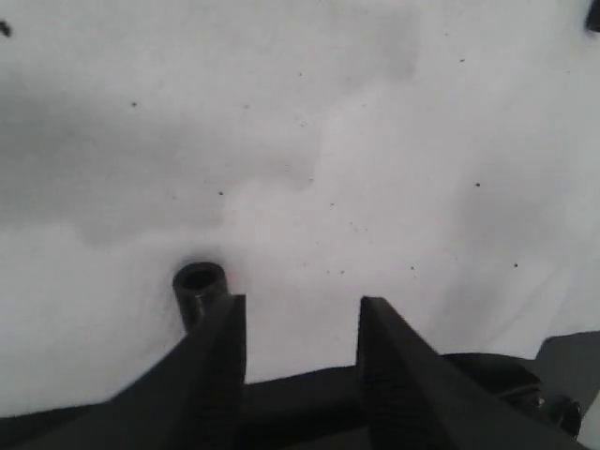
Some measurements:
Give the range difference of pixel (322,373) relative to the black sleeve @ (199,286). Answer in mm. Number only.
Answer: 79
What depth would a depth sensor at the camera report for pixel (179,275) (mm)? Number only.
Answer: 156
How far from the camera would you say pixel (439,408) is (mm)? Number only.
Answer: 70
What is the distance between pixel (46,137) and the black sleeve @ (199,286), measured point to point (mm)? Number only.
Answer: 65
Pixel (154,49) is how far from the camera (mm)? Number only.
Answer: 124
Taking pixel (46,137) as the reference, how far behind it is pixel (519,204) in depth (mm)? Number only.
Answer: 148
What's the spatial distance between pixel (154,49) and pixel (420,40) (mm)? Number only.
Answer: 99
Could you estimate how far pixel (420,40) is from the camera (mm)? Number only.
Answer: 173
